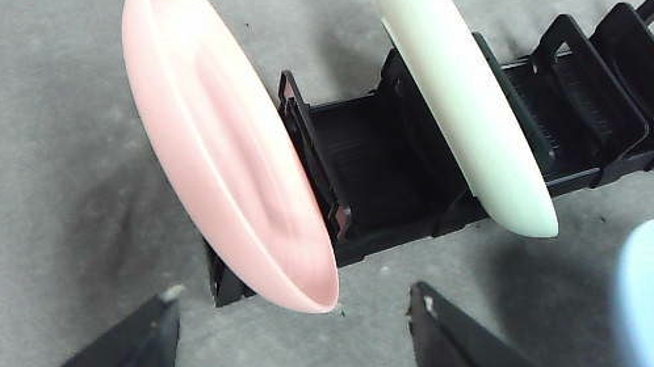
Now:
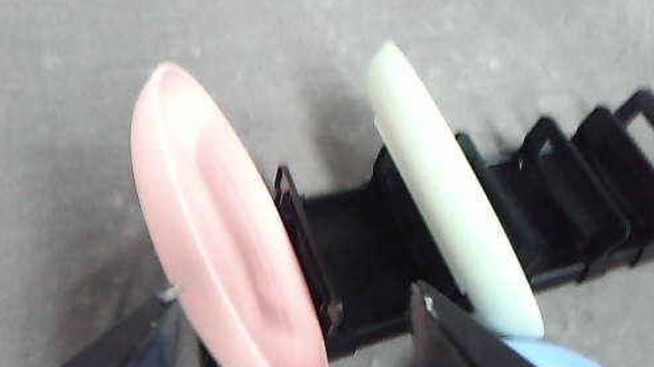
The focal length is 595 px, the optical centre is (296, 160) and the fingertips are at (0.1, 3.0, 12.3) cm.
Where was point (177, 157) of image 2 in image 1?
[173, 62]
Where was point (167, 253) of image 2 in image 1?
[171, 163]
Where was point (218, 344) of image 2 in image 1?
[227, 249]
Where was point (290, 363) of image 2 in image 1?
[300, 268]
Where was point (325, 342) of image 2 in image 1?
[333, 247]
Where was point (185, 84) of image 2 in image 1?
out of view
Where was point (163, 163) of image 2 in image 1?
[159, 68]
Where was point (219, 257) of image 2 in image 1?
[225, 166]
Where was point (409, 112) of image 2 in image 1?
[419, 3]
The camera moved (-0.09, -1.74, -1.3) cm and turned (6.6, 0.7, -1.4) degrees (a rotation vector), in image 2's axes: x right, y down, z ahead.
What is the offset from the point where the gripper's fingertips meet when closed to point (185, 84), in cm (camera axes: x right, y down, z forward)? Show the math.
Same point in image 1: out of view, so can't triangulate
Estimated depth ≈ 34.6 cm
Right of the camera = (x - centre x) × depth / focal length = (185 - 296) × 34.6 / 595 = -6.5 cm
Down from the camera = (y - centre y) × depth / focal length = (84 - 160) × 34.6 / 595 = -4.4 cm
From the fingertips = (right, down, depth) - fingertips = (-6.5, -4.4, 34.6) - (0.1, 3.0, 12.3) = (-6.6, -7.4, 22.3) cm
Between the fingers? no
